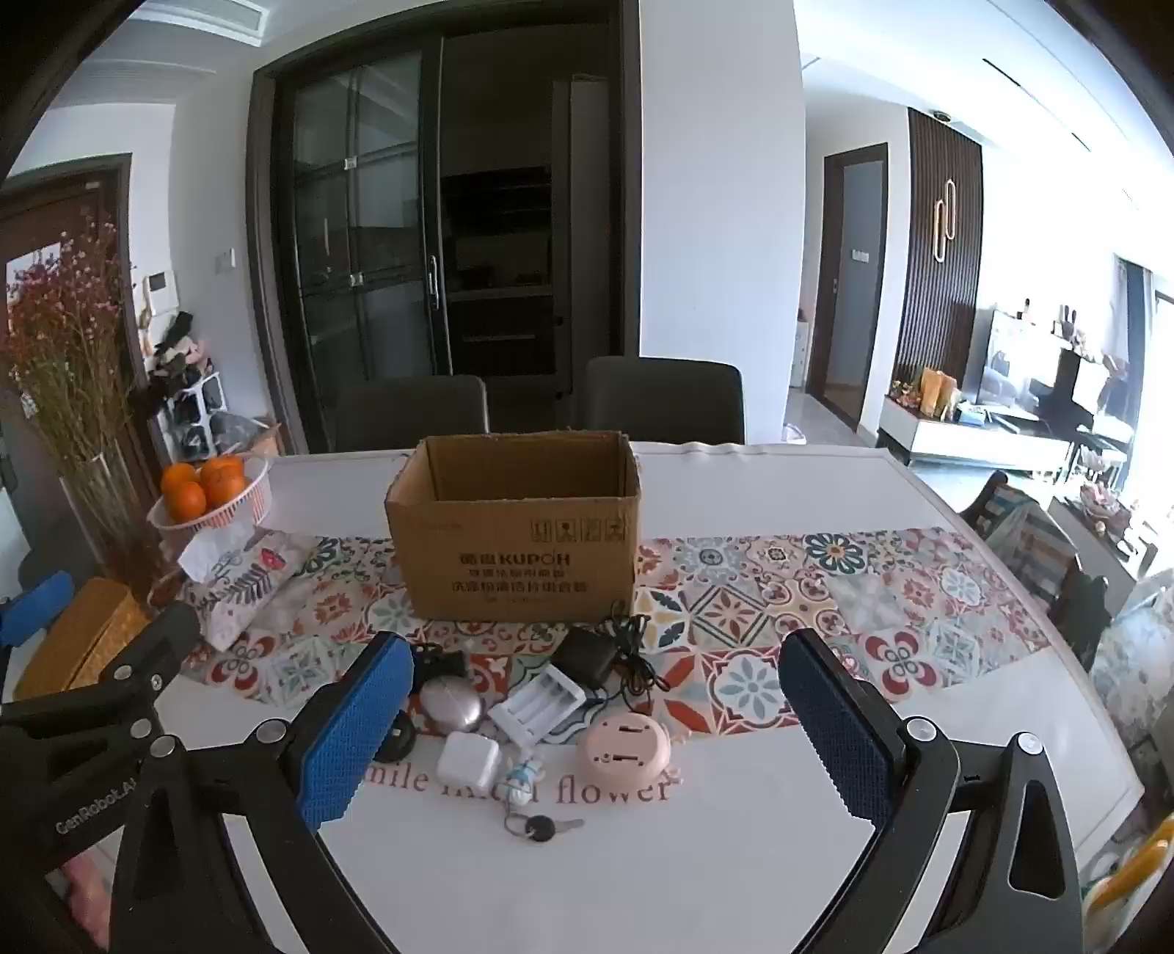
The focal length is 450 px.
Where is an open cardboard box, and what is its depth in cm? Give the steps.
Position in the image: (514, 536)
Opposite edges: (389, 525), (639, 529)
Span in pixels = √((639 − 389)² + (529 − 525)²) = 250 px
Physical span ≈ 22.5 cm
Distance = focal length × physical span / span in pixels = 450 × 22.5 / 250 = 40.5 cm
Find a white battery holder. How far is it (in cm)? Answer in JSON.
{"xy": [538, 703], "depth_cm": 36.3}
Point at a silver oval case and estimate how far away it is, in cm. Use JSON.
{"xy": [452, 707], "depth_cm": 33.8}
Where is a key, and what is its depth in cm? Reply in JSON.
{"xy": [541, 828], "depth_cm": 27.0}
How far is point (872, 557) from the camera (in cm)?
53.5
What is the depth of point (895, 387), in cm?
226.5
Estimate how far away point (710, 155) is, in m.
1.15
